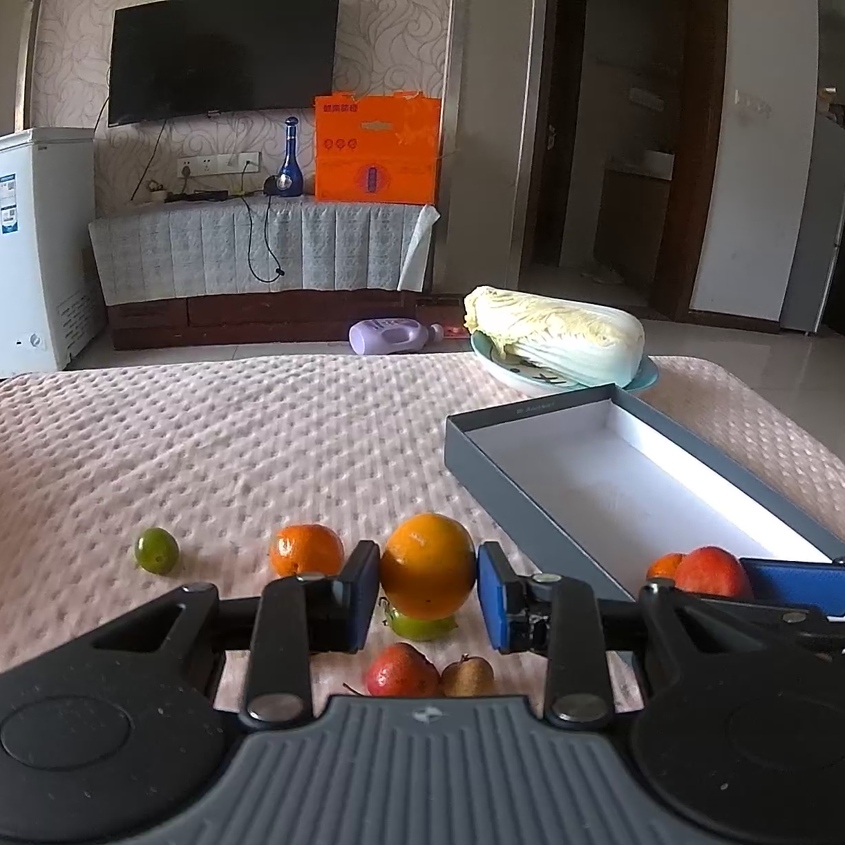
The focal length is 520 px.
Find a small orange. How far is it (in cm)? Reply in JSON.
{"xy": [428, 559], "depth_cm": 15.5}
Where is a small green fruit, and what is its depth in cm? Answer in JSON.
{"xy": [155, 547], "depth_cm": 26.3}
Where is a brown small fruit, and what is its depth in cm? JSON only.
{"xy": [466, 678], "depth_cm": 21.1}
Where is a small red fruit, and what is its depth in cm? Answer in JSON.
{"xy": [401, 671], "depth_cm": 20.6}
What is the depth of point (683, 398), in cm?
53.5
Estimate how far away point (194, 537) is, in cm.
30.2
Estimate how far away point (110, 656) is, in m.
0.062
